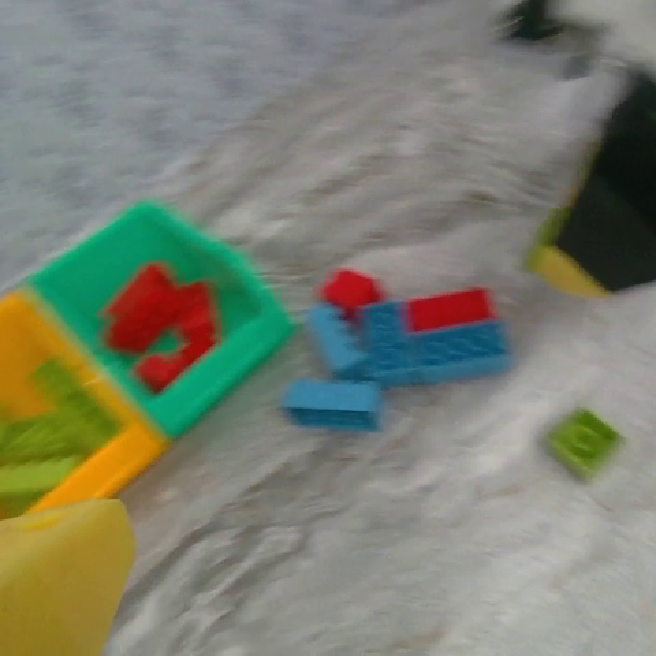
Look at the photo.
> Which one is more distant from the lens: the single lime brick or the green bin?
The green bin.
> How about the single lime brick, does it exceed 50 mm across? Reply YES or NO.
NO.
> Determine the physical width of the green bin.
About 118 mm.
